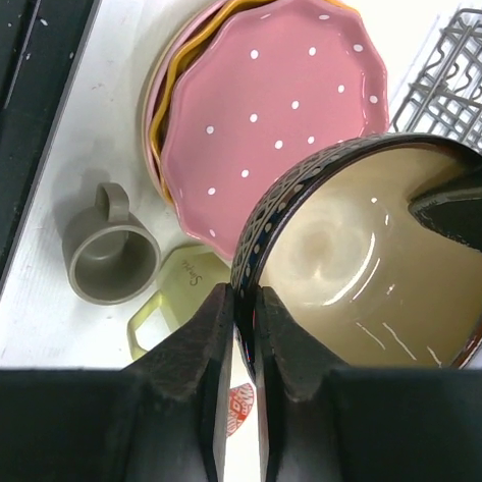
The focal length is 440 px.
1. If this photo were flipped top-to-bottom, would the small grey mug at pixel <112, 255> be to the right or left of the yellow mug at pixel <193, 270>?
Left
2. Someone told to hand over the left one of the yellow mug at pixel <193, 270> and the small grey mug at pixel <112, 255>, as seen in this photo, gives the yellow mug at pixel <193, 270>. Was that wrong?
Yes
